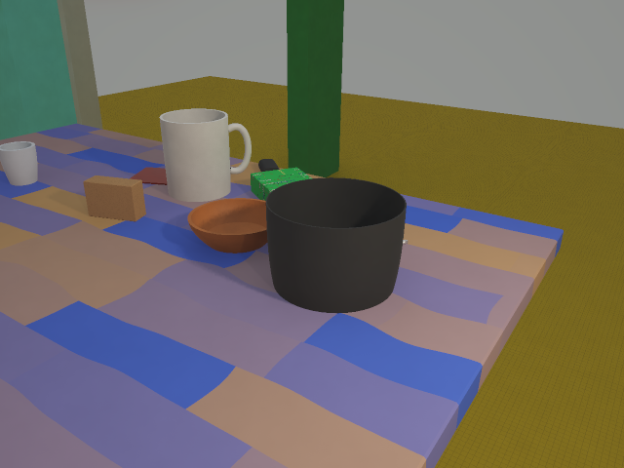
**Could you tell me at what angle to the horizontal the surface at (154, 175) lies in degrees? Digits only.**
0

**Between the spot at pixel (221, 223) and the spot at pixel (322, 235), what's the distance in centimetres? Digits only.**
24.1

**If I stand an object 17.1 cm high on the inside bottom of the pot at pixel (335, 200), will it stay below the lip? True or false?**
false

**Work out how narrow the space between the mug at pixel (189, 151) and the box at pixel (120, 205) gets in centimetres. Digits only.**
6.2

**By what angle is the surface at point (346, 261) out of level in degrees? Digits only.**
89

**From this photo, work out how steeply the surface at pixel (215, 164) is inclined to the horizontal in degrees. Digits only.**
89

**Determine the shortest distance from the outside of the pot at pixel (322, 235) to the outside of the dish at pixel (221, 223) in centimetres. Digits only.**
2.4

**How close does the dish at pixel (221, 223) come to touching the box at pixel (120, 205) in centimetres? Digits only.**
9.0

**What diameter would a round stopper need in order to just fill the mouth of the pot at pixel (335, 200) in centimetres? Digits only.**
13.4

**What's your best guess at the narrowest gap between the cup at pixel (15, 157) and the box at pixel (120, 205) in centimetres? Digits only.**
16.4

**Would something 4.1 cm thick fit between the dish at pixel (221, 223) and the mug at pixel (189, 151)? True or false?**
true

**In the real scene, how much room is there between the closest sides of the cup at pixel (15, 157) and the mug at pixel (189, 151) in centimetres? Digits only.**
20.6

